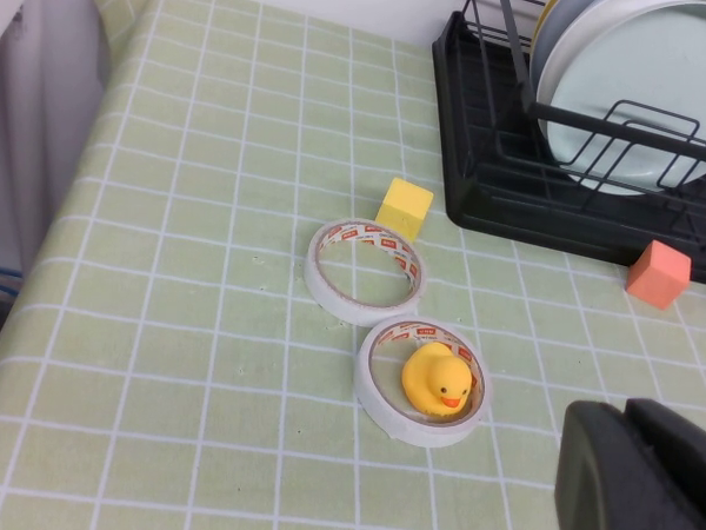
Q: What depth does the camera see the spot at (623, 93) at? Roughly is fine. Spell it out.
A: Six hundred sixty-one millimetres.
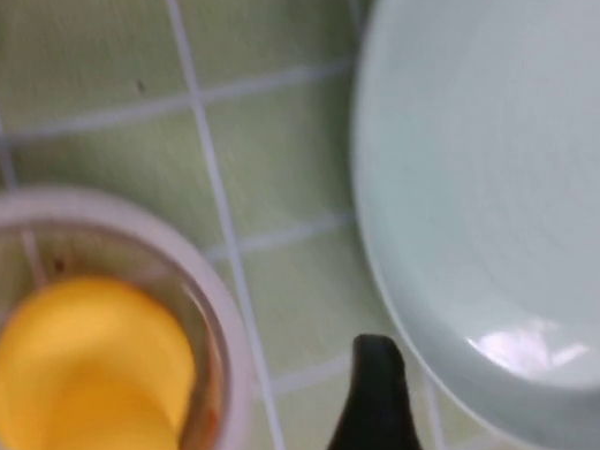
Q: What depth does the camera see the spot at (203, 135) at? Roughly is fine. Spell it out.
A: One hundred seventy-eight millimetres.
